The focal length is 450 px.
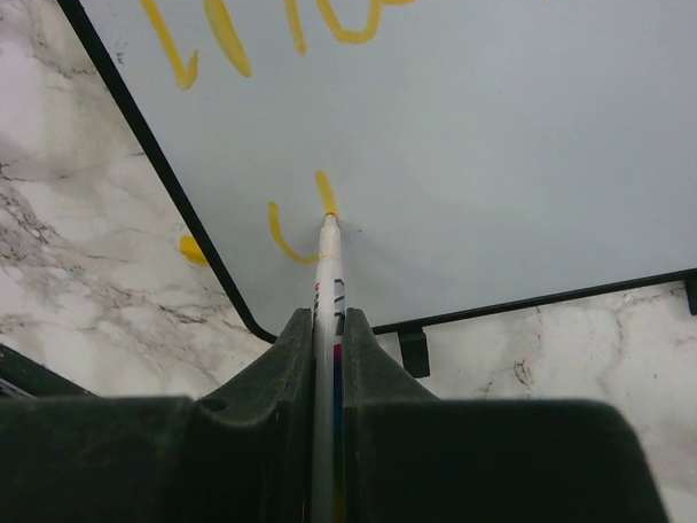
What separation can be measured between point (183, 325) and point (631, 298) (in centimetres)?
24.7

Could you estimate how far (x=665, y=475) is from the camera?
22.8 centimetres

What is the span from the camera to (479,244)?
0.639 ft

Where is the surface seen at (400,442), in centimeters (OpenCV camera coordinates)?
(0.4, 1.4, 3.4)

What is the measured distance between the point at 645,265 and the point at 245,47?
19.5 cm

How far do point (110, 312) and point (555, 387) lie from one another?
0.26 meters

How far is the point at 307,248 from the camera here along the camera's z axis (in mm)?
193

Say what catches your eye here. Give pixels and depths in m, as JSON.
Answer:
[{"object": "white marker", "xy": [328, 271], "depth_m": 0.154}]

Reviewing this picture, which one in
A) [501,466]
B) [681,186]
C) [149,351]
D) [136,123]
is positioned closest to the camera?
[501,466]

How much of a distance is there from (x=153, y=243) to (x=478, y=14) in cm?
21.4

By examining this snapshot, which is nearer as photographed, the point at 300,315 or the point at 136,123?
the point at 300,315

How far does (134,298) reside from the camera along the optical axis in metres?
0.27

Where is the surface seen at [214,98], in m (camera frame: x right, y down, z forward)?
(-0.045, -0.055, 0.150)

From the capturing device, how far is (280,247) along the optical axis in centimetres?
19.2

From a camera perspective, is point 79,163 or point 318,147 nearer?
point 318,147

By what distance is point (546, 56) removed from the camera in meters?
0.14

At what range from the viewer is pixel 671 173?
175 millimetres

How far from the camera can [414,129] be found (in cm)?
15.9
